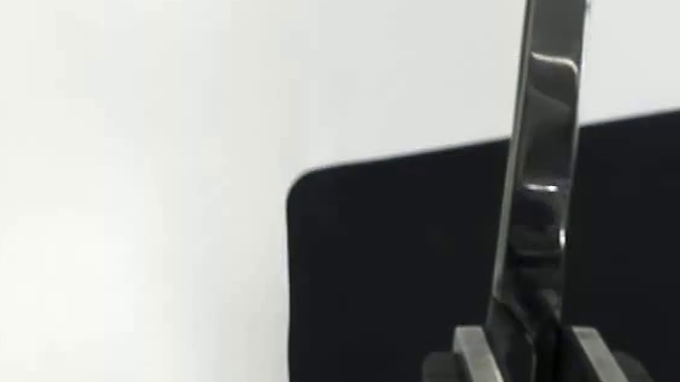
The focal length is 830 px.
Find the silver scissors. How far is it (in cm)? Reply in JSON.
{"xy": [541, 151], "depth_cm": 16.2}
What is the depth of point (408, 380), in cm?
42.2
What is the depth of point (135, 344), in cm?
50.2
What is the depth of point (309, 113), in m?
0.460
